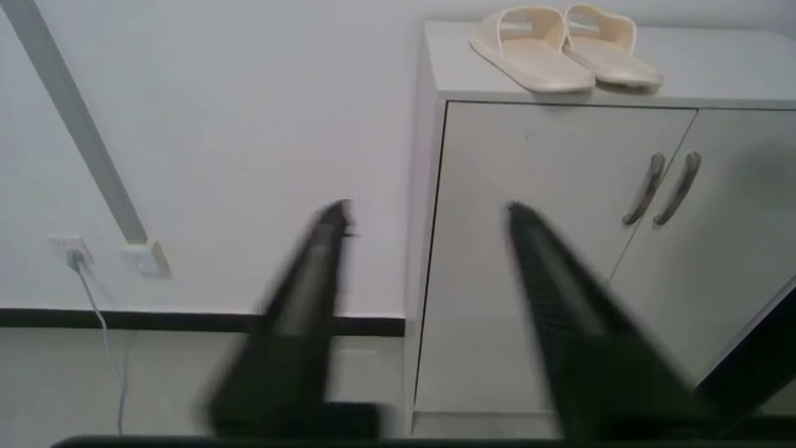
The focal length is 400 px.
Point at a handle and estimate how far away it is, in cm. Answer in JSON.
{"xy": [659, 161], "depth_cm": 36.7}
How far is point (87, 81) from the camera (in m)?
0.56
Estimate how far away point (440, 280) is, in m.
0.46
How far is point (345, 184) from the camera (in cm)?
66.5
